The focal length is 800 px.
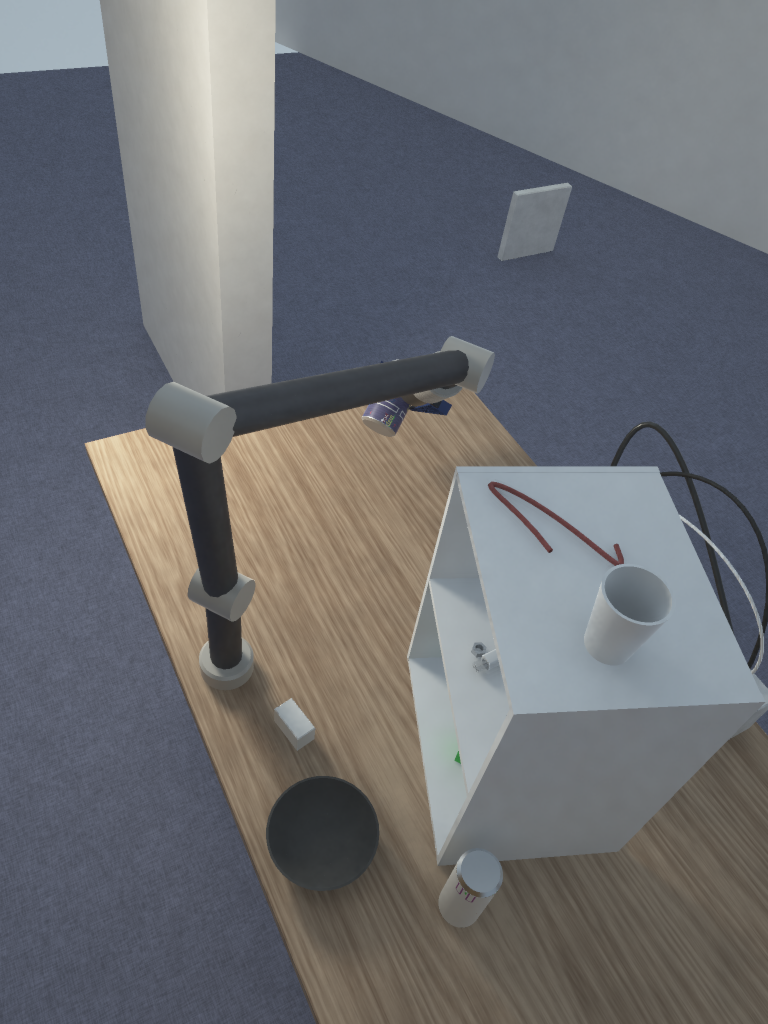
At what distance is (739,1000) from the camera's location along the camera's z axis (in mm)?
962

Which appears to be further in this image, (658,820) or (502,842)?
(658,820)

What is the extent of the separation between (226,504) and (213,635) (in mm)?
268

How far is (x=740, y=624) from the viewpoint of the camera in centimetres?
235.3

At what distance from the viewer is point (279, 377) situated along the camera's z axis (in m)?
2.850

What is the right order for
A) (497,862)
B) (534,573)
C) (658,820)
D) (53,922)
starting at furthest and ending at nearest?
1. (53,922)
2. (658,820)
3. (497,862)
4. (534,573)

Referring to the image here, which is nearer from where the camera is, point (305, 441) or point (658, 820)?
point (658, 820)

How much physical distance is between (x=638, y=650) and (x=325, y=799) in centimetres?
49.1

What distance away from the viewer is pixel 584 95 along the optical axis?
13.044 ft

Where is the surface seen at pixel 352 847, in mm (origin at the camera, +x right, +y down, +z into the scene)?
(-40, 430, 1022)

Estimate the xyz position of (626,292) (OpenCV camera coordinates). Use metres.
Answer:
(1.060, -0.959, 3.488)

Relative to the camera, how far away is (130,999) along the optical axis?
1.569m

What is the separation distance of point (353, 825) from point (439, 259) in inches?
114.05

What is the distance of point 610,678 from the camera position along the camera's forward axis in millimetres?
750

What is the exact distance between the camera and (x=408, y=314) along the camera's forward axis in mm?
3194

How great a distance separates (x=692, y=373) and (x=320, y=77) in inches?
116.34

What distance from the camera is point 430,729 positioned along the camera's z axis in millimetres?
1139

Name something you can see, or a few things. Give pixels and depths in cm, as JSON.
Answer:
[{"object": "block", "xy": [294, 724], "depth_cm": 109.1}, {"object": "bowl", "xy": [322, 833], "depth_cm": 103.2}]
